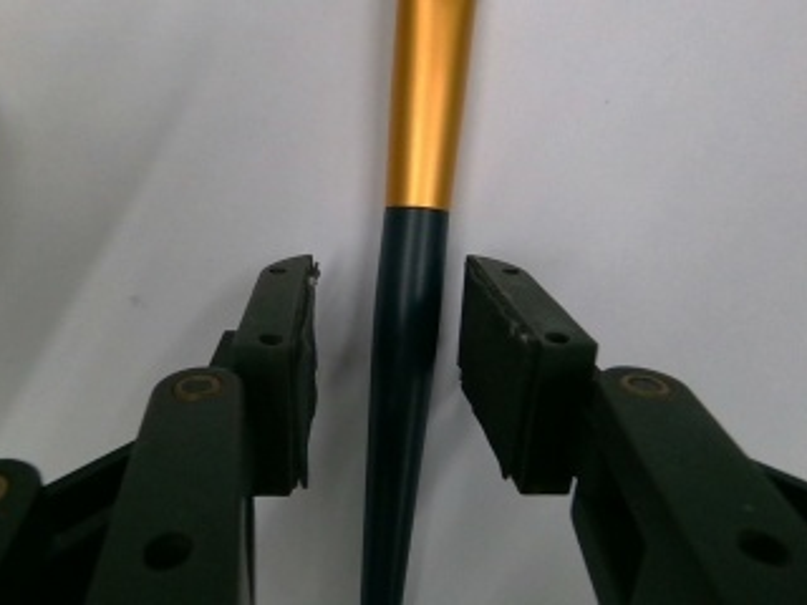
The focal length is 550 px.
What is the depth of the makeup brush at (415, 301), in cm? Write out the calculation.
Actual size ≈ 1.1 cm
Endpoints: (378, 297), (440, 304)
Apparent size = √((440 - 378)² + (304 - 297)²) = 62 px
Distance from the camera = focal length × actual size / apparent size = 550 × 1.1 / 62 = 9.8 cm
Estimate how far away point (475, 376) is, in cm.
9.4
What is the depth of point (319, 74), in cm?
11.2
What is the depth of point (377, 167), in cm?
11.3
